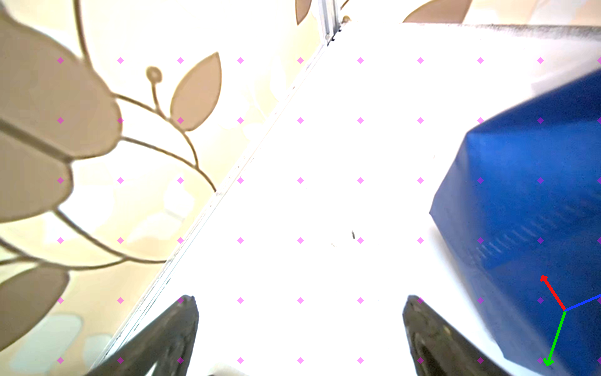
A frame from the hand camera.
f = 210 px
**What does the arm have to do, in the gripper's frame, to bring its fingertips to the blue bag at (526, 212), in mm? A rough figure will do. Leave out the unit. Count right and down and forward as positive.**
[+104, -35, +19]

